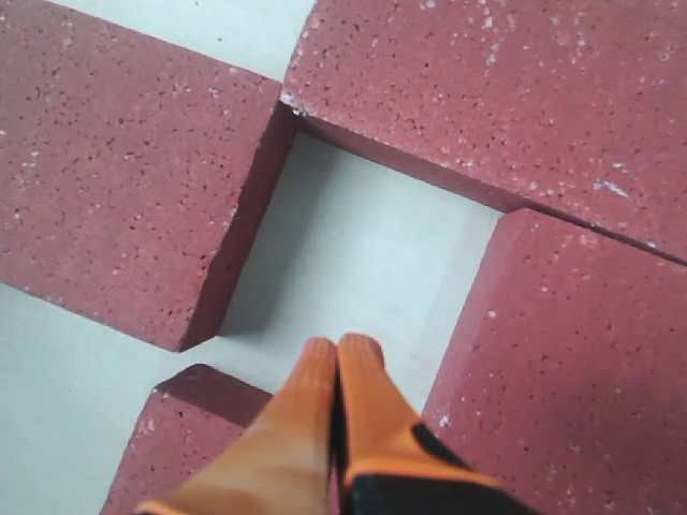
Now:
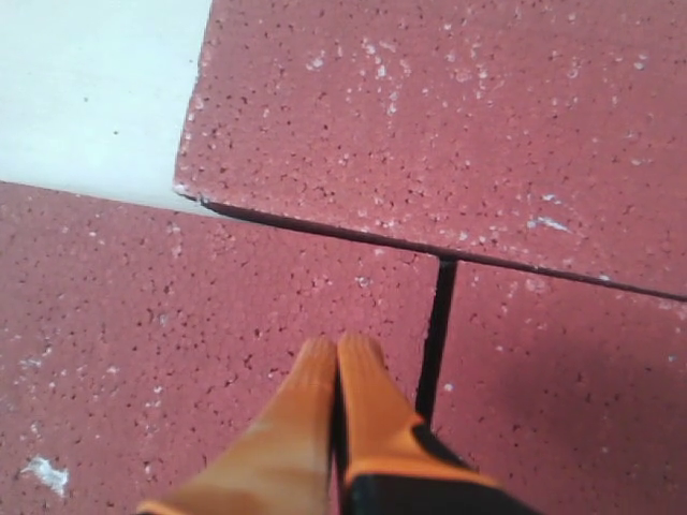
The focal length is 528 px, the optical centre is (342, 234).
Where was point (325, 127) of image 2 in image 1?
[426, 65]
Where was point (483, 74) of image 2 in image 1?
[582, 42]
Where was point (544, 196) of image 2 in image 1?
[614, 164]
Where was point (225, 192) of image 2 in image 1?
[325, 109]
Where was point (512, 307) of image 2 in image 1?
[563, 256]
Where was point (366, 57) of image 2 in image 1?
[477, 6]
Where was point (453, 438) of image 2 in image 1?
[488, 357]
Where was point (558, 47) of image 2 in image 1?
[656, 30]
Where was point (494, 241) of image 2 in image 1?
[560, 196]
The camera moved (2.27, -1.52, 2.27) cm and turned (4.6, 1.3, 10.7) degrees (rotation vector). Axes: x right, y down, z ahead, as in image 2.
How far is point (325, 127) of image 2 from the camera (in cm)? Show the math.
Match in image 1: (426, 65)
Lens distortion: small
With the camera's turn undone = (426, 65) rotated by (-4.6, -1.3, -10.7) degrees = (384, 100)
Shift in x = 384 − 325 = 59 px
Pixels from centre = 384 − 342 = 42 px
Depth = (focal length × move right − pixels from centre × move ahead) ÷ shift = (528 × 2.27 − 42 × 2.27) ÷ 59 = (1198.56 − 95.34) ÷ 59 = 1103.22 ÷ 59 = 18.7 cm
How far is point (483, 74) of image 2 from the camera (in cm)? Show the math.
Match in image 1: (582, 42)
Lens distortion: small
With the camera's turn undone = (582, 42) rotated by (-4.6, -1.3, -10.7) degrees = (527, 52)
Shift in x = 527 − 483 = 44 px
Pixels from centre = 527 − 342 = 185 px
Depth = (focal length × move right − pixels from centre × move ahead) ÷ shift = (528 × 2.27 − 185 × 2.27) ÷ 44 = (1198.56 − 419.95) ÷ 44 = 778.61 ÷ 44 = 17.7 cm
